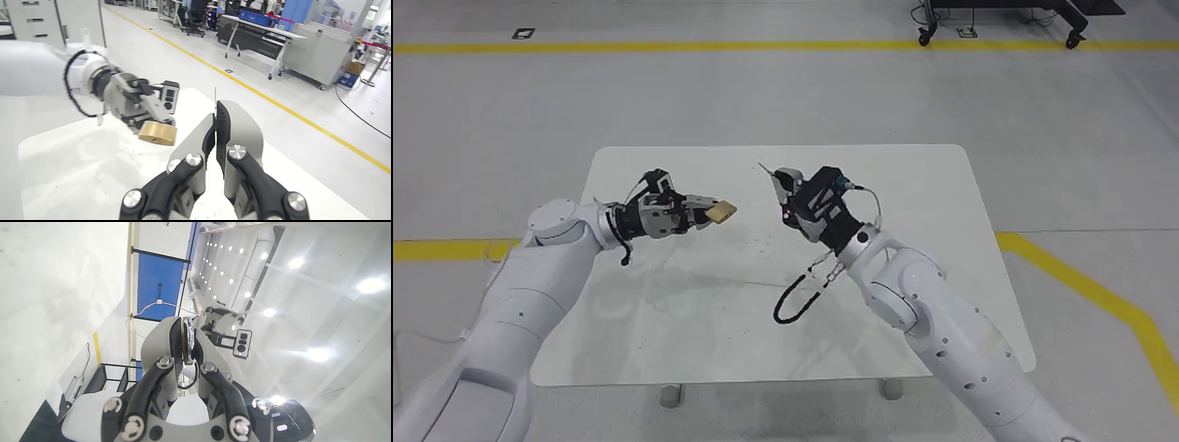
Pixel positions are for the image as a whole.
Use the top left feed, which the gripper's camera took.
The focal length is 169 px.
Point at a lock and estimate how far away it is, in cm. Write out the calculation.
Position in the image: (157, 134)
Opposite edges: (140, 129), (175, 137)
Apparent size = sqrt((175 - 140)^2 + (137 - 129)^2) = 36 px
True size: about 4.5 cm
Depth = focal length * true size / apparent size = 169 * 4.5 / 36 = 21.1 cm
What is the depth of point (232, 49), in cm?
398.9
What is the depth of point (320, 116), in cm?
214.5
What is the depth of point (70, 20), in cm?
152.9
